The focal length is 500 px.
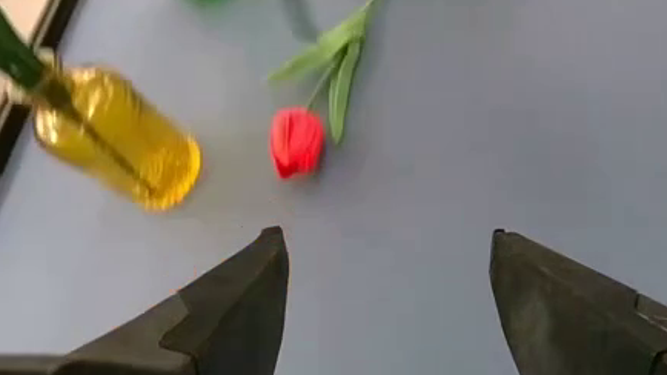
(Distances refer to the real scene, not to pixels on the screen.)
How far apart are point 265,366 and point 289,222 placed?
0.239m

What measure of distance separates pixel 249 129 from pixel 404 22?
14.0 centimetres

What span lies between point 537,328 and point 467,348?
0.189m

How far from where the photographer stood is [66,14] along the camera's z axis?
1.648 ft

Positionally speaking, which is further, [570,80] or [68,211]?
[68,211]

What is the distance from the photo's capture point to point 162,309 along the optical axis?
0.231 ft

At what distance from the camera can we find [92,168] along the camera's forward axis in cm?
31.2

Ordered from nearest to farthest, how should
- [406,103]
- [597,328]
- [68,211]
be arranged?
[597,328] → [406,103] → [68,211]

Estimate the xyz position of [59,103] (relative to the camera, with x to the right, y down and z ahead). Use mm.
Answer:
(-153, -47, 277)

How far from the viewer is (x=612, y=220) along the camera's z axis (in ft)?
0.863

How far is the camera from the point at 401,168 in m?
0.316

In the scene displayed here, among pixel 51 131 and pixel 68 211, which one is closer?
pixel 51 131

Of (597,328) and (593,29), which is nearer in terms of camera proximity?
(597,328)

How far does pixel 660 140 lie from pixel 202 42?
34.8 centimetres

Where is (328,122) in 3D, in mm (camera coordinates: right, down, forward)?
(-4, -46, 348)

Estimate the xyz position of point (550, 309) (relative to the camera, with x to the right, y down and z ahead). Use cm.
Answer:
(3.5, 2.0, 8.0)

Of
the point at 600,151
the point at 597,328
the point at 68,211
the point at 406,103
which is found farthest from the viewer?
the point at 68,211

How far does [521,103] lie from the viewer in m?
0.307

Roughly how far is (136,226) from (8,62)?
14.9 cm

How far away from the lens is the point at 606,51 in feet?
0.993

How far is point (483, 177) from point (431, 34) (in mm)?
119

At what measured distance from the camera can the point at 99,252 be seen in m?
0.368

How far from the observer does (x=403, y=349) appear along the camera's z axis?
271 mm
